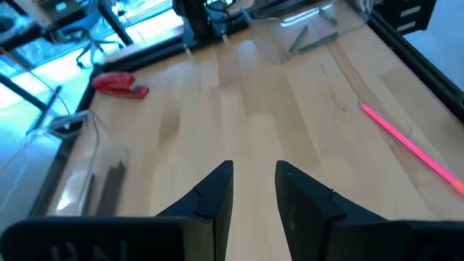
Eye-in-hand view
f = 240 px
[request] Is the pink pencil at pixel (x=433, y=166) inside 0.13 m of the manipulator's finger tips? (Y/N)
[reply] N
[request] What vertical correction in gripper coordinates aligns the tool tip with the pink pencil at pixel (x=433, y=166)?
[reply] down by 0.082 m
